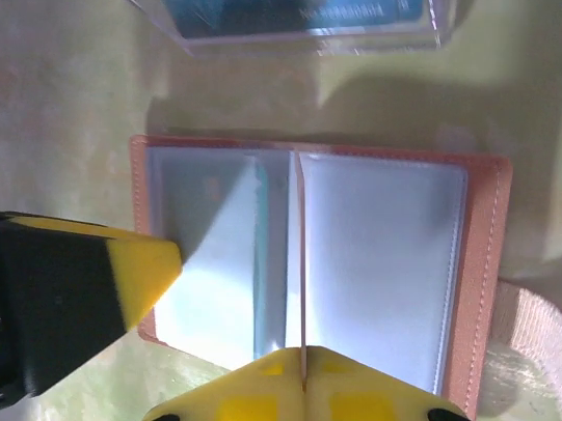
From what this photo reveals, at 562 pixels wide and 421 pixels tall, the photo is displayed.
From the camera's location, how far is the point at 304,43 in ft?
0.484

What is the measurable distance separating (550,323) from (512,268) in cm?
2.1

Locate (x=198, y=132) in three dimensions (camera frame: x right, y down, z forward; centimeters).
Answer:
(-3.6, -3.4, 17.9)

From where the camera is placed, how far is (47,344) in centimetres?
13.7

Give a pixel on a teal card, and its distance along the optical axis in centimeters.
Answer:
(303, 3), 12.9 centimeters

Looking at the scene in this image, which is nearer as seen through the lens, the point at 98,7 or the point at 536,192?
the point at 536,192

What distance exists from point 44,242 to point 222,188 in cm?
6.5

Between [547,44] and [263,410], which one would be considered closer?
[263,410]

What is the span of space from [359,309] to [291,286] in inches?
1.20

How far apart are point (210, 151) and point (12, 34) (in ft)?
0.496

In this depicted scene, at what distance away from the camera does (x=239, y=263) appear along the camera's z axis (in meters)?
0.166

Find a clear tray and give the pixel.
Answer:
(433, 23)

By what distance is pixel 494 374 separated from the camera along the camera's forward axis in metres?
0.137

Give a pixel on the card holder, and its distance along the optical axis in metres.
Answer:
(376, 272), 0.143 metres

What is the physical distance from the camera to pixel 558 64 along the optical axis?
112 mm

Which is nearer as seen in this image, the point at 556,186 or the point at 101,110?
the point at 556,186

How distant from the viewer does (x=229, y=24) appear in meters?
0.148

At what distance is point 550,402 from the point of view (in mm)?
130

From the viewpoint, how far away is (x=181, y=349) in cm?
20.0

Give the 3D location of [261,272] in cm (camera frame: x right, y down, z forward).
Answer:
(-0.8, 2.4, 16.1)
